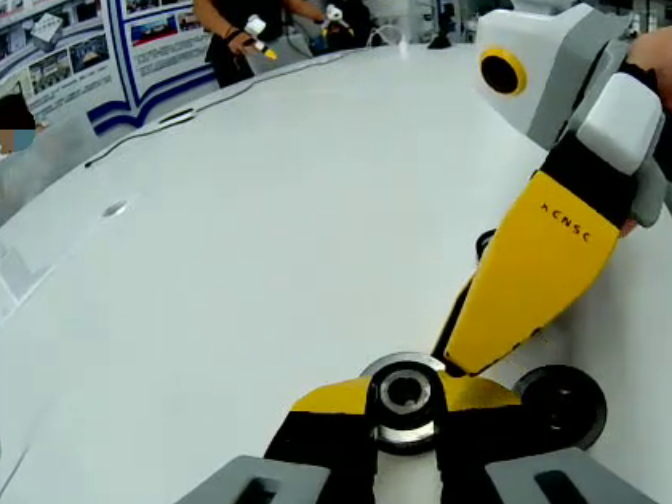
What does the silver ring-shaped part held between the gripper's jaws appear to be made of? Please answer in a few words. Shiny metal, probably steel
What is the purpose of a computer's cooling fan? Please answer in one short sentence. A cooling fan moves air through the computer to carry heat away from its components.
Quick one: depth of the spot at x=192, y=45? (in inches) 76.4 inches
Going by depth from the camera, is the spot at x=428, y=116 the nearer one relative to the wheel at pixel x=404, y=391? no
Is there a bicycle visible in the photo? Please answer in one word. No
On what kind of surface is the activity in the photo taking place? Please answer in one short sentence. The activity is taking place on a smooth white tabletop.
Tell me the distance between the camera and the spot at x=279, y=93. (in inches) 30.4 inches
